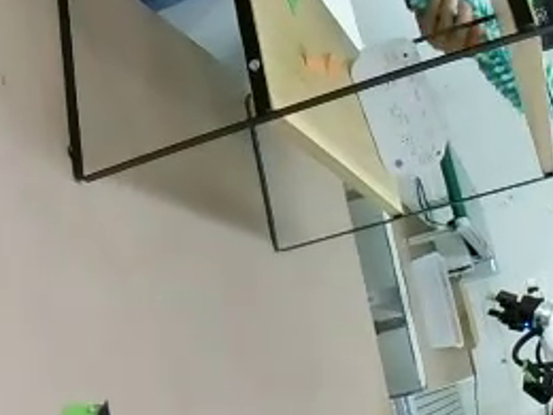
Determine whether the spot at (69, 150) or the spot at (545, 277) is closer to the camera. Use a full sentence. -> Of the spot at (545, 277) and the spot at (69, 150), the one nearer the lens is the spot at (69, 150).
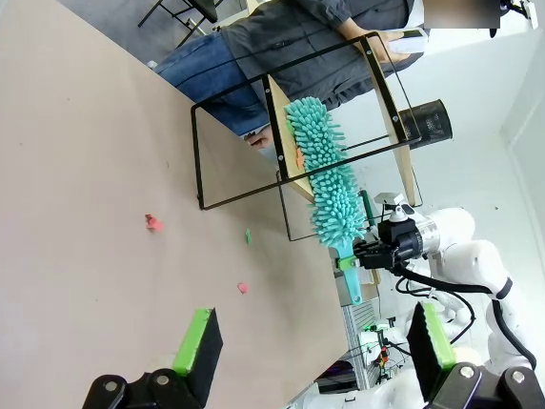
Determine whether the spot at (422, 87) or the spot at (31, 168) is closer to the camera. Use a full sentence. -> Of the spot at (31, 168) and the spot at (422, 87), the one nearer the lens is the spot at (31, 168).
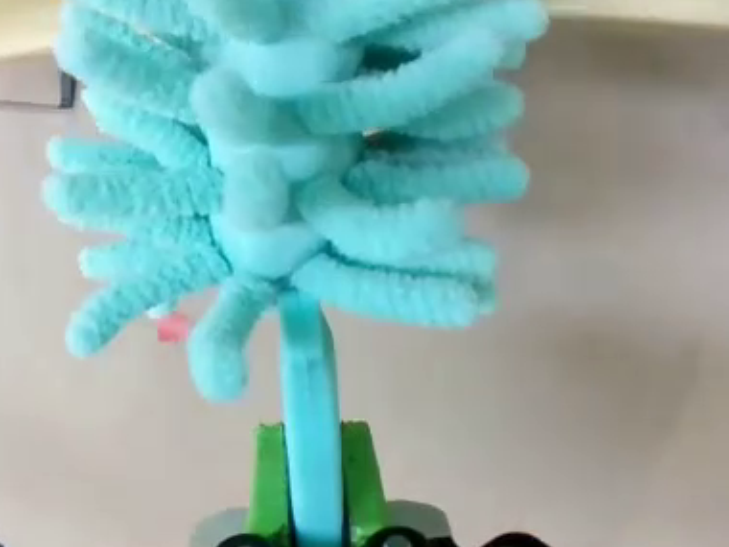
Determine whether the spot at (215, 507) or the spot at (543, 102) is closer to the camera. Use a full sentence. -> Of the spot at (543, 102) and the spot at (215, 507), the one nearer the lens is the spot at (543, 102).
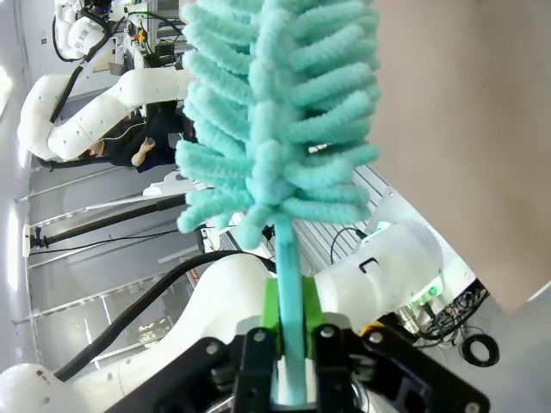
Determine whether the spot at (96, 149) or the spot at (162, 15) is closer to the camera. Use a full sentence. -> Of the spot at (162, 15) and the spot at (96, 149), the one nearer the lens is the spot at (162, 15).
